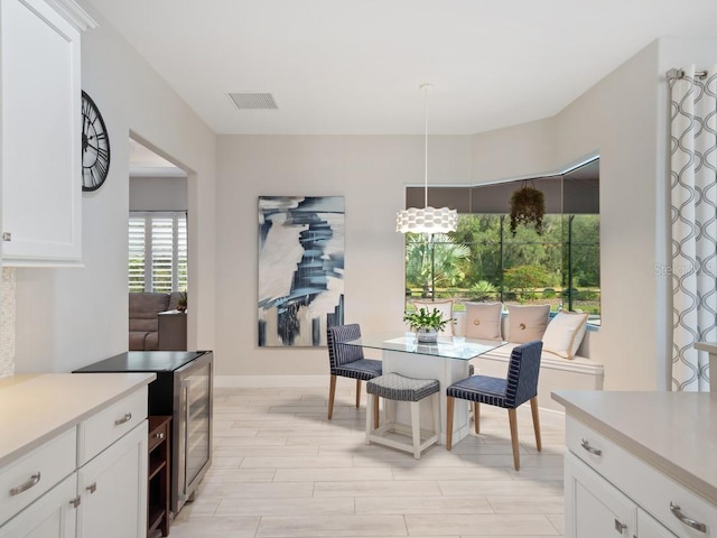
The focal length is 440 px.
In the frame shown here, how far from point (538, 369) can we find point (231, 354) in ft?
10.9

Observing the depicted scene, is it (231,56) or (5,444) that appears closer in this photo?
(5,444)

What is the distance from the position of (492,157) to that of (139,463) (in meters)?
4.45

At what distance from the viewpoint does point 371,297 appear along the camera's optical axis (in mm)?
5051

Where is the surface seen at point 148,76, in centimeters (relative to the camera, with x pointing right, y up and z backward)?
(-158, 144, -330)

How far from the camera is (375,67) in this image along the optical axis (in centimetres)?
341

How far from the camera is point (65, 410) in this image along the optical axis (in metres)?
1.50

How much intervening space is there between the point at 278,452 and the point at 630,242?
119 inches

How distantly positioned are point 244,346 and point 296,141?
243cm

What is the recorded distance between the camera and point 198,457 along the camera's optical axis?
8.63 ft

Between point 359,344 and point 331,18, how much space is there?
2.37m

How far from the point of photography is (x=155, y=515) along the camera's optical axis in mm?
2182

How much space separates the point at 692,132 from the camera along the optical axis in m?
2.80

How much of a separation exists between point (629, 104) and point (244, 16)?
2.78 meters

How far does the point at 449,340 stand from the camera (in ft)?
12.6

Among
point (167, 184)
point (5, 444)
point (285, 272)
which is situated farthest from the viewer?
point (167, 184)

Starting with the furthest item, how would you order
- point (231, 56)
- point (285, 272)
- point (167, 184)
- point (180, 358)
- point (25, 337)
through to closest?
1. point (167, 184)
2. point (285, 272)
3. point (231, 56)
4. point (180, 358)
5. point (25, 337)

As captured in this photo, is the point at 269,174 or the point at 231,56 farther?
the point at 269,174

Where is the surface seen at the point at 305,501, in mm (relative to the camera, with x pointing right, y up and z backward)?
(-312, -1361, -2576)

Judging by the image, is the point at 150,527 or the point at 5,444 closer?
the point at 5,444

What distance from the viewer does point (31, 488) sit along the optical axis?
125 centimetres

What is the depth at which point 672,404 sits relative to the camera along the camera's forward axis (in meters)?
1.51

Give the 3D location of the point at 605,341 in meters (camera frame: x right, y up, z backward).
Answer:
(2.03, -0.59, -3.61)
